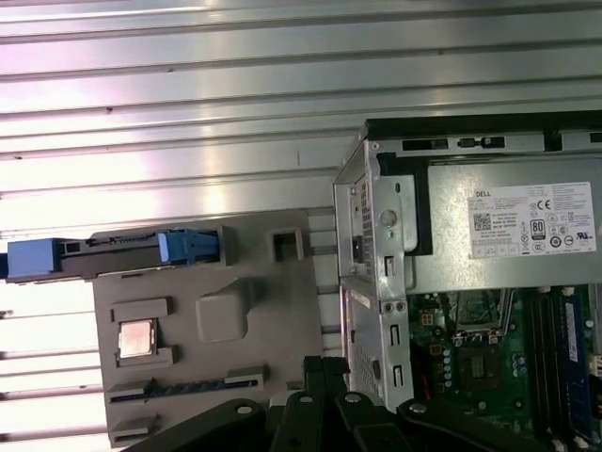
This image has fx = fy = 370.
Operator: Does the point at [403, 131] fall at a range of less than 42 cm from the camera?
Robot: Yes
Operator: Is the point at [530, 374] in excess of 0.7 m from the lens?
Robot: No
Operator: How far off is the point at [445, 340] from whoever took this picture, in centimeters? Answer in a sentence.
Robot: From where the picture was taken, the point at [445, 340] is about 35.8 cm away.
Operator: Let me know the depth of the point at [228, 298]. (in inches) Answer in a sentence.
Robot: Along the camera's viewing axis, the point at [228, 298] is 9.1 in out.
